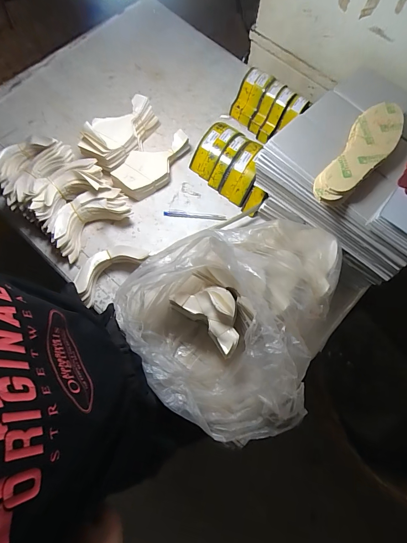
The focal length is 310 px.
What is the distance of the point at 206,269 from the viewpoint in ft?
1.834

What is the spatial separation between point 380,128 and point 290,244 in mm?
263

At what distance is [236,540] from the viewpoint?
1370mm

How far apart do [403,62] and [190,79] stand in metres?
0.525

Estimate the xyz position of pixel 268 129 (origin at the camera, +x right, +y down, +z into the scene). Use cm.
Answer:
(16.1, -35.4, 78.0)

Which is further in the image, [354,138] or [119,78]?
[119,78]

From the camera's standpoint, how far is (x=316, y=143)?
0.636 metres

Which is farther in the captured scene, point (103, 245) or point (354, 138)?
point (103, 245)

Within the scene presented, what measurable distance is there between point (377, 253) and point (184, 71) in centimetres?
73.3

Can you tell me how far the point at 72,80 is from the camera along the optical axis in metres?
0.884

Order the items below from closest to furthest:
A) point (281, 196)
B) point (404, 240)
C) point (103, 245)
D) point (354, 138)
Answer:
point (404, 240) < point (354, 138) < point (281, 196) < point (103, 245)

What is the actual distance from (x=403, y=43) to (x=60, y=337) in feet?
2.564

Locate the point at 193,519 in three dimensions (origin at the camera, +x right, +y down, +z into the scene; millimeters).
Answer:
(-45, 1142, 1434)

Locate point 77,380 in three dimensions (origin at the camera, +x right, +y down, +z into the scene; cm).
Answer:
(-13.6, 11.8, 33.9)

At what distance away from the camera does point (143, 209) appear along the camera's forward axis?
2.424ft

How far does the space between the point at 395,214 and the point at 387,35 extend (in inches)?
15.01

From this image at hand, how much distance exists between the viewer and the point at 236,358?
59.8 centimetres

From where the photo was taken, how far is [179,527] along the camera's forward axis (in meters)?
1.423

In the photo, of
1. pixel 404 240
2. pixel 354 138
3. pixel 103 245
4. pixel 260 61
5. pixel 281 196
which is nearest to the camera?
pixel 404 240

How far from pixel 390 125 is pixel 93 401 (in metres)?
0.650

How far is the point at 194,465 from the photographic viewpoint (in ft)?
4.955

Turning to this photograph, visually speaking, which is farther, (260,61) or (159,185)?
(260,61)

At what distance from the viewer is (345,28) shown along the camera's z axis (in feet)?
2.123
